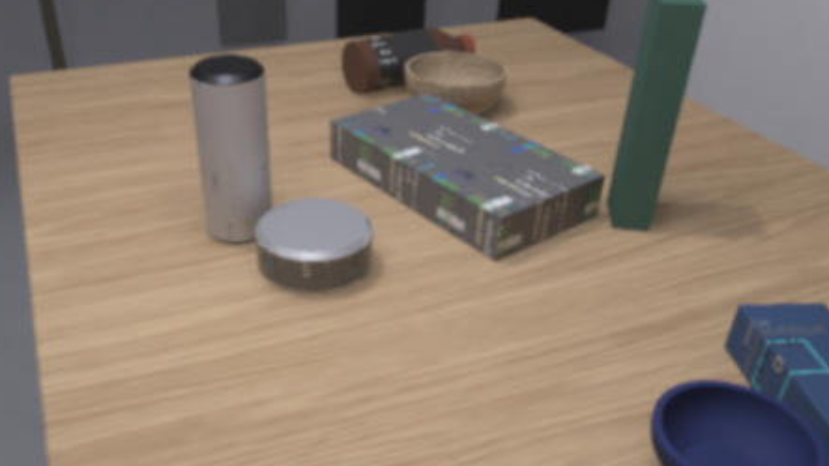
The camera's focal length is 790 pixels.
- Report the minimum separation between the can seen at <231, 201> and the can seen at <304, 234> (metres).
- 0.010 m
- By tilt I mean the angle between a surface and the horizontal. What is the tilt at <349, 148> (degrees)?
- 90 deg
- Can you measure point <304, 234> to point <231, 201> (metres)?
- 0.068 m
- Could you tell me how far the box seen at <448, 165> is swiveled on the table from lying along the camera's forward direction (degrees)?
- 42 deg
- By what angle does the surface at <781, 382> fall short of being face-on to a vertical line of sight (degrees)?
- 90 deg
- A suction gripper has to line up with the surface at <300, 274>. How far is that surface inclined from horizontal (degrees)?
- 90 deg
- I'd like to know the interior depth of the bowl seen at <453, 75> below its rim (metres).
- 0.035 m
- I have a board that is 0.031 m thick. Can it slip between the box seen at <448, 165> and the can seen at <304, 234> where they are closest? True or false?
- True
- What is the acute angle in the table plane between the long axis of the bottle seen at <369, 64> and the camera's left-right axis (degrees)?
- 34 deg
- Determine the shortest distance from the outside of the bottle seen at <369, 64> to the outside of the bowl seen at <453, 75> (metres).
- 0.006 m
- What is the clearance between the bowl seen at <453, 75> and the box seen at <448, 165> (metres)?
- 0.015 m
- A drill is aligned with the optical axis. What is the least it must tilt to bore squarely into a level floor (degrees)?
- 59 deg
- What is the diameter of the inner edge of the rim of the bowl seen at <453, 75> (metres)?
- 0.099 m
